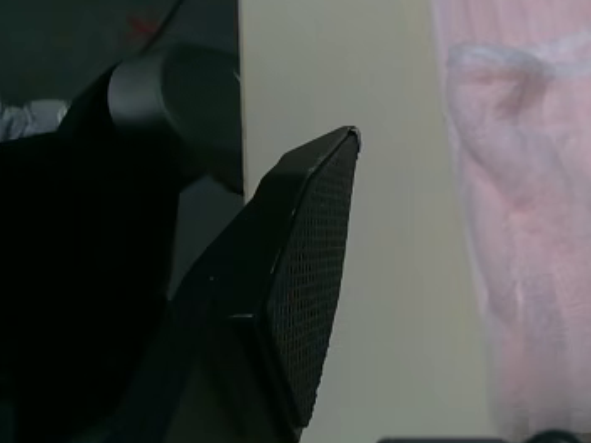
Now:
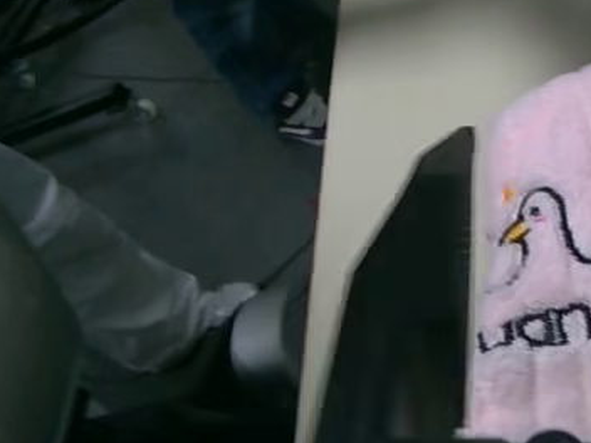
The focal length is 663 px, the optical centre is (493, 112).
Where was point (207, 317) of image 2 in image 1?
[15, 132]
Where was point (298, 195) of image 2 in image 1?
[114, 14]
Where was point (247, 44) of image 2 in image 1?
out of view
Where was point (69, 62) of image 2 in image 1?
out of view
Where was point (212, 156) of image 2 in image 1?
out of view
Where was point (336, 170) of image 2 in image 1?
out of view
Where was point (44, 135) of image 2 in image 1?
out of view
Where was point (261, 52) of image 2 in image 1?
out of view
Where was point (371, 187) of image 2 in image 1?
out of view
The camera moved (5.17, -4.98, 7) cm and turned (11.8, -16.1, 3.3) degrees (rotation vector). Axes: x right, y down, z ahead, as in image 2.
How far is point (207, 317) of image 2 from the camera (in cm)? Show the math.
Match in image 1: (15, 132)
Lens distortion: too large to triangulate
Estimated depth ~ 116.2 cm
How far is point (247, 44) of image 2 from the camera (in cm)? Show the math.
Match in image 1: out of view, so can't triangulate
Estimated depth ~ 125.5 cm
